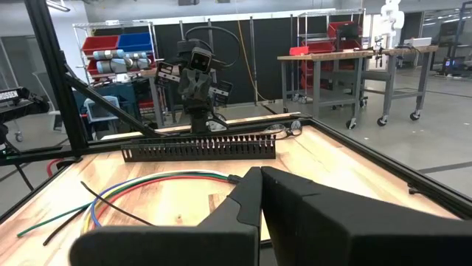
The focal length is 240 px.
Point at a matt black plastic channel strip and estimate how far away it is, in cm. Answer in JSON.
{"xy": [246, 147], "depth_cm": 58.7}
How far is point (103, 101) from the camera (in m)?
0.676
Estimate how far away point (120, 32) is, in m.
4.346
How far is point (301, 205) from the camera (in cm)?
6.1
